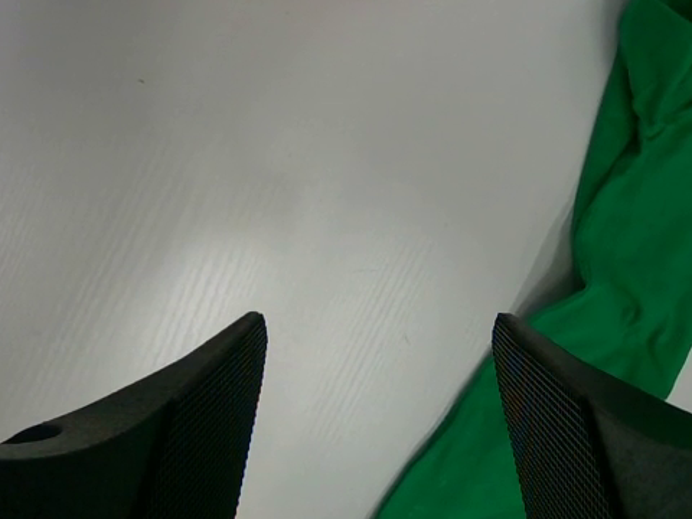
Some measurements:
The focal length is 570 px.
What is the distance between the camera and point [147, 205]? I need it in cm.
30.5cm.
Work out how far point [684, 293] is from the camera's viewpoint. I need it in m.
0.398m.
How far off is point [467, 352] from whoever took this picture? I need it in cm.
37.5cm.
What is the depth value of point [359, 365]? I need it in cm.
35.6cm.
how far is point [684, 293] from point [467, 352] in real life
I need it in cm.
17.3cm.
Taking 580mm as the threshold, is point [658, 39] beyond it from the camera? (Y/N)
N.
